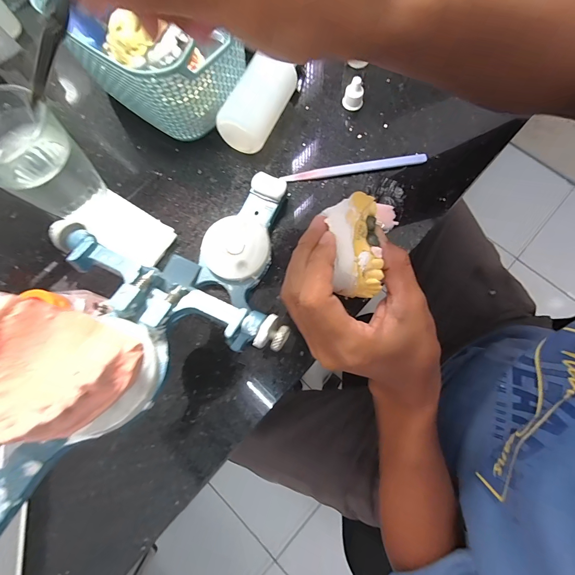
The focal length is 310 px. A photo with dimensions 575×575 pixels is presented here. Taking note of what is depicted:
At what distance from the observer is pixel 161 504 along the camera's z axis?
22.6cm

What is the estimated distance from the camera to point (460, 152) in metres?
0.297

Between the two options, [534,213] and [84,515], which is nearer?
[84,515]

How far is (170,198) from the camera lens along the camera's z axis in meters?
0.296

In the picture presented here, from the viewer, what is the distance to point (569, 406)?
0.240 metres

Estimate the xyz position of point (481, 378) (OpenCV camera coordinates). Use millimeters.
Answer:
(245, 114, 389)

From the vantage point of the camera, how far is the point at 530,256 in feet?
3.500

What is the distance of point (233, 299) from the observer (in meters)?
0.255

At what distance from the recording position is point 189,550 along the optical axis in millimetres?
844

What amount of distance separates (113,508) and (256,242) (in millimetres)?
228

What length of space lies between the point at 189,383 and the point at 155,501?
0.085m

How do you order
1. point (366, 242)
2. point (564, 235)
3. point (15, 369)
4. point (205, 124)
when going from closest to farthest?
point (15, 369)
point (366, 242)
point (205, 124)
point (564, 235)

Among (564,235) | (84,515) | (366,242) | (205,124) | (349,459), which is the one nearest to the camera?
(366,242)

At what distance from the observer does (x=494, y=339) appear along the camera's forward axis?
45.8cm

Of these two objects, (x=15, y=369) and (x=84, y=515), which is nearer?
(x=15, y=369)

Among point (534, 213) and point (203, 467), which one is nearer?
point (203, 467)

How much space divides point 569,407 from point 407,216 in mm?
197

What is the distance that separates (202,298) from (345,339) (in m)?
0.084

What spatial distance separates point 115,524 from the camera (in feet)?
0.733

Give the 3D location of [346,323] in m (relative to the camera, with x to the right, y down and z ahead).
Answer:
(0.034, 0.020, 0.175)

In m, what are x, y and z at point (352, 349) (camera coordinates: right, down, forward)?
(0.038, 0.036, 0.178)

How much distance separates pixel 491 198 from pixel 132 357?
1245mm

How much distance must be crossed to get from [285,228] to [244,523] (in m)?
0.955
